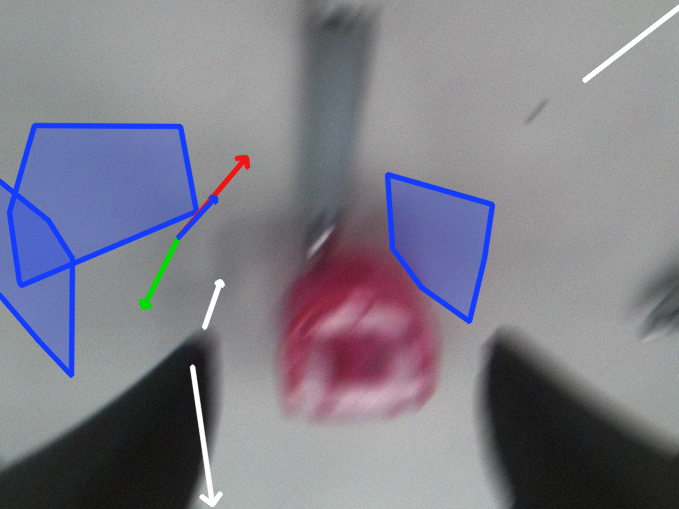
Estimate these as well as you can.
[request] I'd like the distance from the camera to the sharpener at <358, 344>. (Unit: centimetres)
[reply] 11.6 cm.
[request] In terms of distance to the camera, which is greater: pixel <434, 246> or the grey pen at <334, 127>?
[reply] Pixel <434, 246>.
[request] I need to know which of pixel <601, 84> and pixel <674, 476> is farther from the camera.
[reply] Pixel <601, 84>.
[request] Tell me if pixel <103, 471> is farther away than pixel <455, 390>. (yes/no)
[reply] No.
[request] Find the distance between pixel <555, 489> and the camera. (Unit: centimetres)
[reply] 8.5 cm.
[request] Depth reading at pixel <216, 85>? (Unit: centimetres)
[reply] 10.7 cm.
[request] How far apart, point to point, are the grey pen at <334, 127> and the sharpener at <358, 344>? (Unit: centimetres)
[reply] 4.8 cm.
